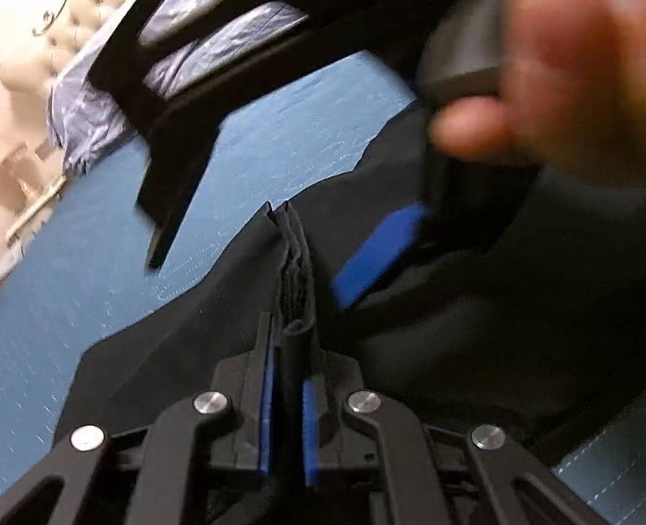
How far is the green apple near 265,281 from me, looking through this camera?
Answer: There isn't a green apple in this view.
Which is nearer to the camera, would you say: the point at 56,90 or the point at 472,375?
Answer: The point at 472,375 is the nearer one.
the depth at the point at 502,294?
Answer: Around 6.2 inches.
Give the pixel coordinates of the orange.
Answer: This photo doesn't show any orange.
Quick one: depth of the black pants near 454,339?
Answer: Roughly 6.1 inches.
